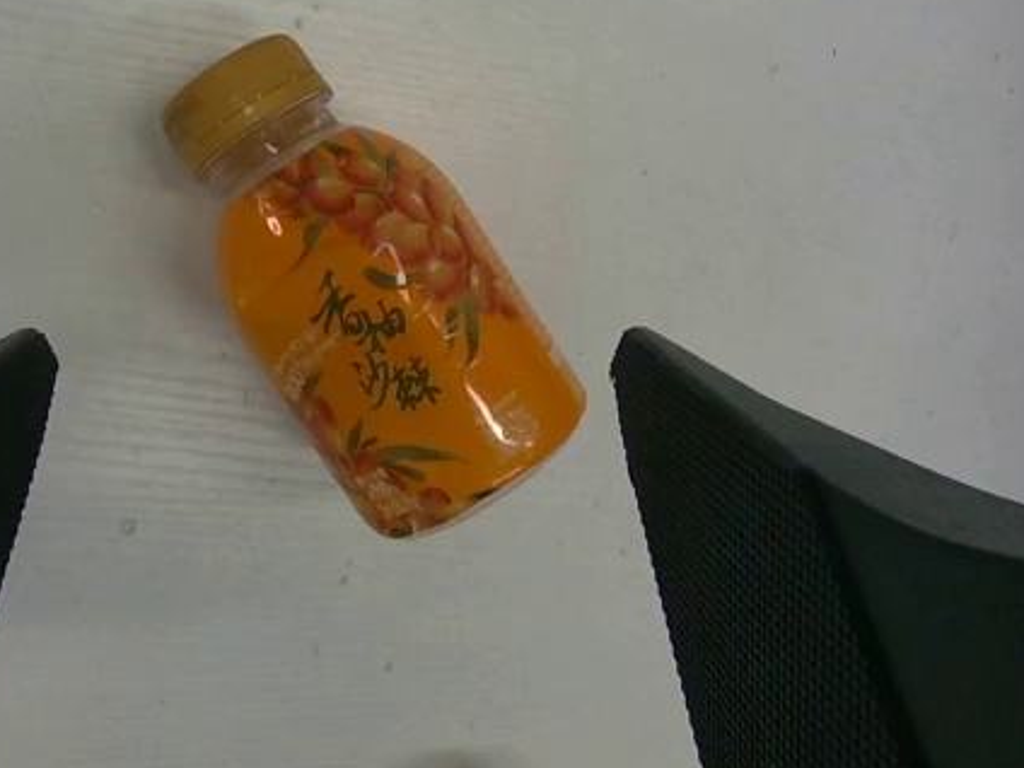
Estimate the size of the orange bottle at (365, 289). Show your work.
Physical size ≈ 11.4 cm
Endpoints: (220, 63), (497, 494)
Size in pixels = √((497 - 220)² + (494 - 63)²) = 512 px
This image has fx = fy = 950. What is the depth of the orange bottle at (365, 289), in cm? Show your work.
Depth = focal length · physical size / size in pixels = 950 · 11.4 / 512 = 21.2 cm
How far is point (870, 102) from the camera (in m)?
0.323
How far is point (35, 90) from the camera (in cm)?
23.5
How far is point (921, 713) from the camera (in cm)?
6.4
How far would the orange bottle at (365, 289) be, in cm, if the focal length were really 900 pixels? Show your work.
Depth = focal length · physical size / size in pixels = 900 · 11.4 / 512 = 20.0 cm
